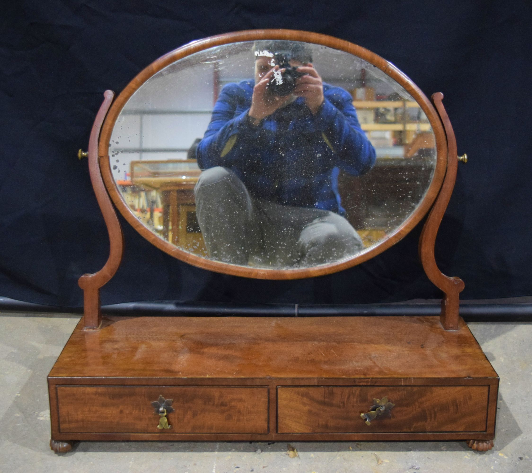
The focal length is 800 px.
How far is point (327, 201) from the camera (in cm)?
107.5
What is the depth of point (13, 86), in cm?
122.5
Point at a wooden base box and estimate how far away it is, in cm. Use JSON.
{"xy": [272, 380], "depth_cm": 99.8}
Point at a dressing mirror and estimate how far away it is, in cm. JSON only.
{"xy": [272, 215], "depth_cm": 107.8}
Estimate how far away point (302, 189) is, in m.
1.072
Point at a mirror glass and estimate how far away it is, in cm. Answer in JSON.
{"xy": [271, 155], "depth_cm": 106.5}
